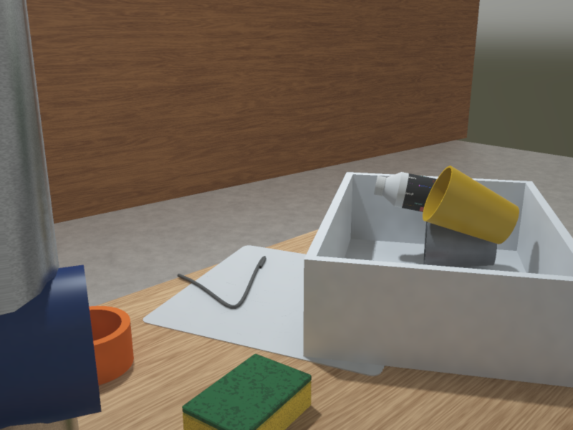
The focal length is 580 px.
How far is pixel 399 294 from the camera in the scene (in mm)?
621

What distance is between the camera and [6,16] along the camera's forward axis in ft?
1.151

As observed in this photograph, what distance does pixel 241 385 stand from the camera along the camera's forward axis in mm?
557

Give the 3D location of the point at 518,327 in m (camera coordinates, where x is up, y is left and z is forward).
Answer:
(-0.116, -0.240, 0.603)

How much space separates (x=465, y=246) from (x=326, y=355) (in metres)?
0.309

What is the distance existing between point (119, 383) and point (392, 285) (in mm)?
308

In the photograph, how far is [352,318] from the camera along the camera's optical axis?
2.103ft

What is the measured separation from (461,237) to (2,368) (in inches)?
26.16

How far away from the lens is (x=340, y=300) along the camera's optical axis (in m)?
0.637

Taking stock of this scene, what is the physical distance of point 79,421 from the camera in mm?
563

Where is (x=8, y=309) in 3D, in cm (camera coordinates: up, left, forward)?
(-5.7, 16.8, 35.3)

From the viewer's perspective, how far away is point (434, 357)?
634 mm

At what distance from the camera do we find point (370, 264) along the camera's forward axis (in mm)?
619

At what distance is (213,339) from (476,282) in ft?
1.032

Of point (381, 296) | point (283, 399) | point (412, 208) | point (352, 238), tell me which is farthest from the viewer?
point (352, 238)

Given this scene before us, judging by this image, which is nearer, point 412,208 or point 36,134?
point 36,134

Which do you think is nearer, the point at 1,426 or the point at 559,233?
the point at 1,426

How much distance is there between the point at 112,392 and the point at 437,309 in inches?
13.82

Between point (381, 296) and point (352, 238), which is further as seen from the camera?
point (352, 238)

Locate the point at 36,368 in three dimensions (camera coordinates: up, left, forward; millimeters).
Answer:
(-92, 149, 349)

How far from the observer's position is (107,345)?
2.008 ft

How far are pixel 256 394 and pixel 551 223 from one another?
45.0 cm

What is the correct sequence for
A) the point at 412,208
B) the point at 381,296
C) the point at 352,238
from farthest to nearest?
the point at 352,238, the point at 412,208, the point at 381,296
